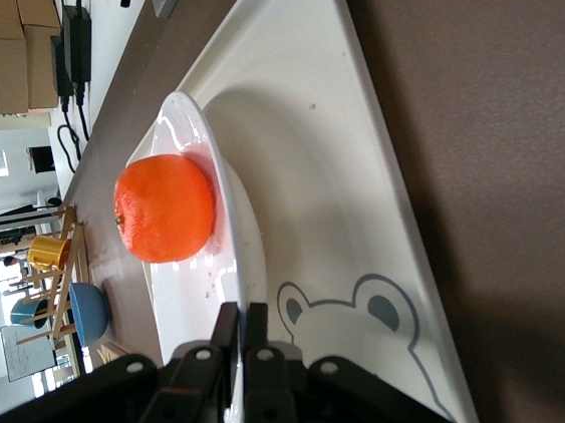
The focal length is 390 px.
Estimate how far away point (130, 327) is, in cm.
63.2
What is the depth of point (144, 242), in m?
0.21
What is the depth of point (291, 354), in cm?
13.8
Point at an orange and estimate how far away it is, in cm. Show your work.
Position in the image: (165, 208)
Opposite edges: (155, 155), (173, 260)
Size in the image = sqrt((173 - 155)^2 + (260 - 155)^2) = 107 px
True size: about 6.2 cm
Depth = focal length * true size / size in the image = 390 * 6.2 / 107 = 22.6 cm
